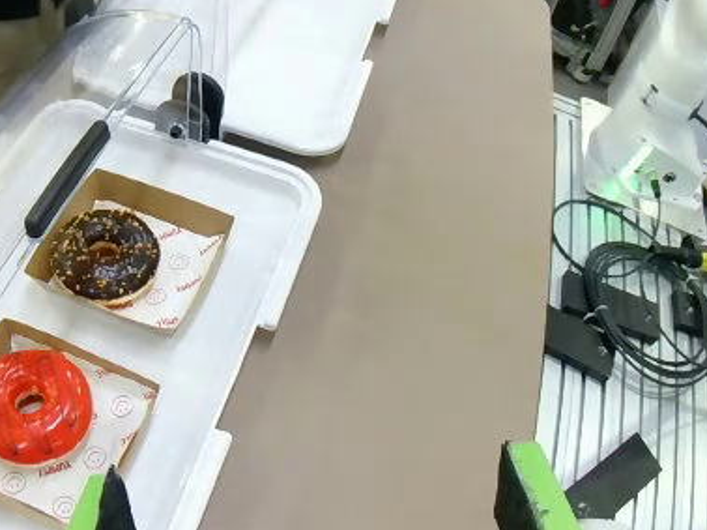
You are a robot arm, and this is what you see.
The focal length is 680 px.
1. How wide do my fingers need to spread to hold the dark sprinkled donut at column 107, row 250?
0.092 m
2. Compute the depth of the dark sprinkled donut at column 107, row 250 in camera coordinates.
0.572 m
